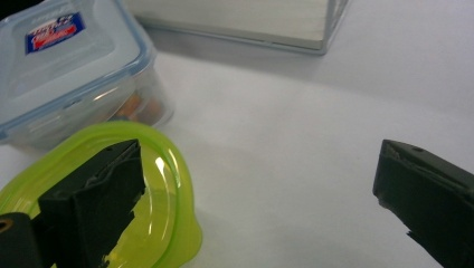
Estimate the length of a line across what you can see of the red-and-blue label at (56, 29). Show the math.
Physical span: about 4.9 cm
Opposite edges: (26, 44), (81, 19)
Span in pixels = sqrt((81 - 26)^2 + (44 - 19)^2) = 60 px
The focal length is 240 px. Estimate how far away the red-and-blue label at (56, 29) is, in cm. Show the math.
Distance from the camera = focal length * physical span / span in pixels = 240 * 4.9 / 60 = 19.6 cm
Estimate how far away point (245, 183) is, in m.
0.177
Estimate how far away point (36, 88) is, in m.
0.169
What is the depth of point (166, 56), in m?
0.285
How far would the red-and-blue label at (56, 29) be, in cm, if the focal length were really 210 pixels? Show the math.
Distance from the camera = focal length * physical span / span in pixels = 210 * 4.9 / 60 = 17.1 cm
